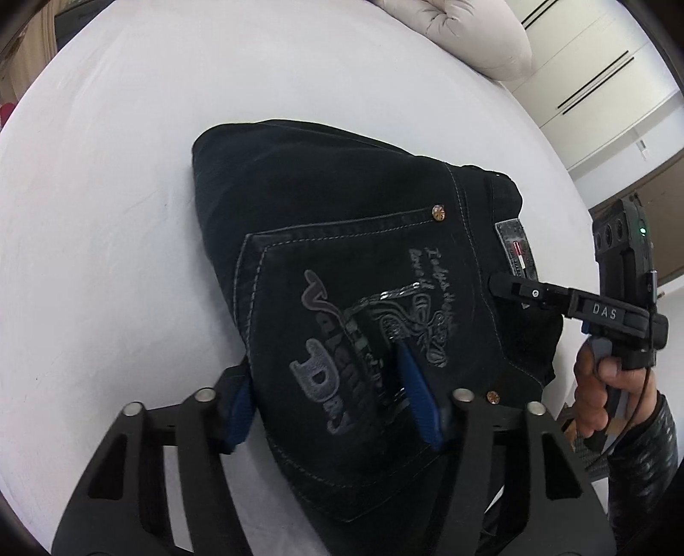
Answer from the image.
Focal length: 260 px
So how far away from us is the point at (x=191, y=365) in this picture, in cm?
10.1 cm.
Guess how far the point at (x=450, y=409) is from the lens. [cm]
6.7 cm.
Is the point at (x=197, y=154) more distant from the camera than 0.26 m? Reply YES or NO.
NO.
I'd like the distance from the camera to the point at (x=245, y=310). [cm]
9.2 cm.
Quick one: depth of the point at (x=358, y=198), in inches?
4.7 in.
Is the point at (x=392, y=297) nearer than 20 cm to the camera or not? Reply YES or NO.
YES.
